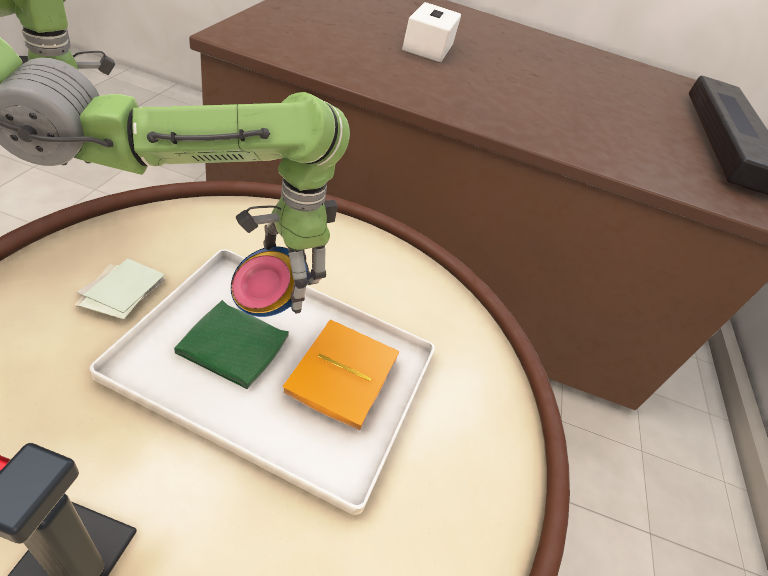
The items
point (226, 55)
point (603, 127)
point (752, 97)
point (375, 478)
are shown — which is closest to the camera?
point (375, 478)

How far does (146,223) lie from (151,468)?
0.54 metres

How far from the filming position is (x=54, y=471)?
0.44 m

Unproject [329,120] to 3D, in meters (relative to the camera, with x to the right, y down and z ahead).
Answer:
(-0.064, -0.196, 0.592)

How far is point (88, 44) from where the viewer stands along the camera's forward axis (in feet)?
9.81

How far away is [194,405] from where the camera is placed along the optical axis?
0.77 m

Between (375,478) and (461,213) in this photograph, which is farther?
(461,213)

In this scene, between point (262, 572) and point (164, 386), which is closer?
point (262, 572)

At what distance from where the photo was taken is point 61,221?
97.6 cm

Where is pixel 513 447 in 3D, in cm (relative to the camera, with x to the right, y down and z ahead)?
(21.6, 26.6, 84.2)

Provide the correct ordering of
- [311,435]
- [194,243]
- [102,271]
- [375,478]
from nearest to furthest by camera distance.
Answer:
[375,478], [311,435], [102,271], [194,243]

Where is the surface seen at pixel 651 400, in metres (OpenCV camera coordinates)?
(1.051, 0.442, 1.984)

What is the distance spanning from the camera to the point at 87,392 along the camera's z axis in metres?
0.76

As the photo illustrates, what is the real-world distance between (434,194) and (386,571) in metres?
1.11

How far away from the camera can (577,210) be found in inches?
57.20

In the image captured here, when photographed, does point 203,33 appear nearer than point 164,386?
No

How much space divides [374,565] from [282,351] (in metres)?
0.37

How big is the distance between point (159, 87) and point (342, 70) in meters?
1.92

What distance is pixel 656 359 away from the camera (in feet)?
5.62

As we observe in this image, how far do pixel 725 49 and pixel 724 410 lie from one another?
4.926 ft

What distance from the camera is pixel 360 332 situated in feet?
3.10

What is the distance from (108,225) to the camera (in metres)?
1.01

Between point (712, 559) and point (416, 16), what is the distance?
1.95 meters
